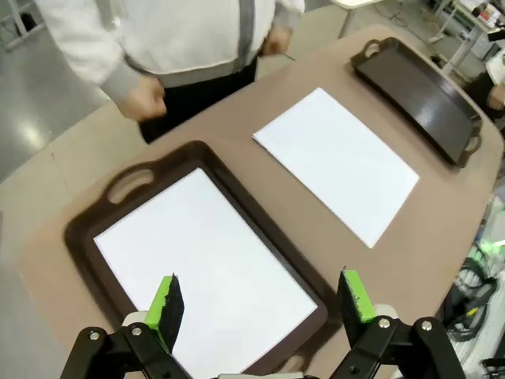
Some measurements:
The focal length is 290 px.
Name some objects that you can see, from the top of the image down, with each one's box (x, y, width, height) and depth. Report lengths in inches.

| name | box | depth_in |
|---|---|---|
| black cable | [373, 3, 35, 25] | 98.2 |
| dark brown tray | [351, 37, 130, 130] | 25.2 |
| white paper sheet | [253, 88, 165, 160] | 20.2 |
| dark brown tray | [64, 141, 276, 234] | 15.8 |
| white paper sheet | [95, 169, 221, 210] | 15.7 |
| black cable | [473, 242, 19, 34] | 25.0 |
| black cable | [443, 257, 46, 85] | 21.1 |

